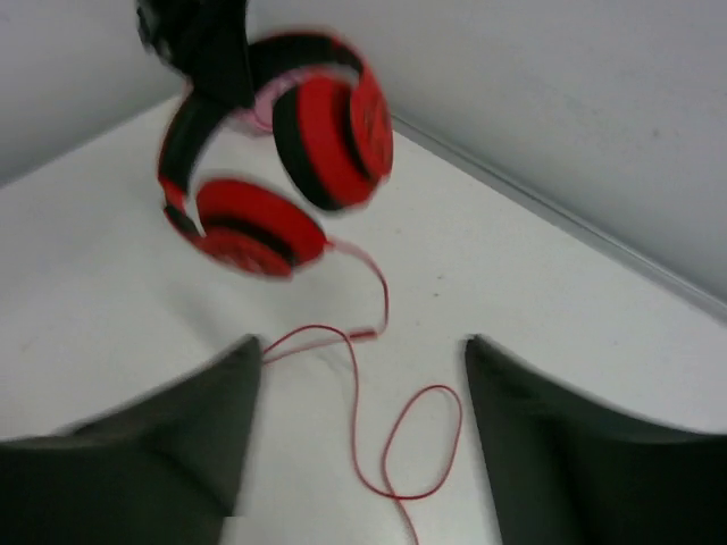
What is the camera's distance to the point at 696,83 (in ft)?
1.54

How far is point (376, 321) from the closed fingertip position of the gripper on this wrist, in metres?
0.38

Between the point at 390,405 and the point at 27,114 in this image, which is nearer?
the point at 390,405

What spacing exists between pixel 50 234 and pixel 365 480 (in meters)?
0.51

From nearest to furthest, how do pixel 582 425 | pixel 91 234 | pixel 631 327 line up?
pixel 582 425
pixel 631 327
pixel 91 234

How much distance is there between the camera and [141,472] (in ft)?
0.21

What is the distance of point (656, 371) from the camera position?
496 millimetres

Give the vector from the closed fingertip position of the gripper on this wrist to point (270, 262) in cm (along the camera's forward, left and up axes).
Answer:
(12.1, 5.4, 3.3)

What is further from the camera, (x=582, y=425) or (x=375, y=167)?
(x=375, y=167)

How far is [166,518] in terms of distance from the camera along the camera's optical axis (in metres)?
0.07

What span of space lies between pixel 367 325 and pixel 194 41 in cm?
33.1

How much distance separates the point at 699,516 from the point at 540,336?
0.50 metres

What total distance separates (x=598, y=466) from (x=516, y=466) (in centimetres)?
3.5

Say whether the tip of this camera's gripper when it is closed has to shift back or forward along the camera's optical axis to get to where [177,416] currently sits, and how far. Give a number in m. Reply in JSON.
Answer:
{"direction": "back", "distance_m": 0.067}

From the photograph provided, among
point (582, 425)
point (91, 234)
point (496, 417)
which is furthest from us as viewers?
point (91, 234)

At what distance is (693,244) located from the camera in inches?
22.47

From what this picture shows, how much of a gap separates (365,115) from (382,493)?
0.34 meters

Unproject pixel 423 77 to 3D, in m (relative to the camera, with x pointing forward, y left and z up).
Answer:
(0.711, -0.096, 0.324)

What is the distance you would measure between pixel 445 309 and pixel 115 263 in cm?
41.8

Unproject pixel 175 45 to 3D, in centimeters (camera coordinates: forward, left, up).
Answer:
(30.2, 12.9, 16.0)

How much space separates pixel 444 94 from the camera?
703 mm

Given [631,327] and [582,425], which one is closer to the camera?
[582,425]

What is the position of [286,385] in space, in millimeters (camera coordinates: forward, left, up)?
(480, 83, -116)

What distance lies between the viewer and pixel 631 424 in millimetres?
75

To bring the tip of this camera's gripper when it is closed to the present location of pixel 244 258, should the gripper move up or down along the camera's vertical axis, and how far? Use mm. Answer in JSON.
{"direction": "up", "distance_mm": 36}

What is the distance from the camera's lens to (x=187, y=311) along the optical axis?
52.6 centimetres

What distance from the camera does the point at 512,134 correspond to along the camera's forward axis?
0.66 metres
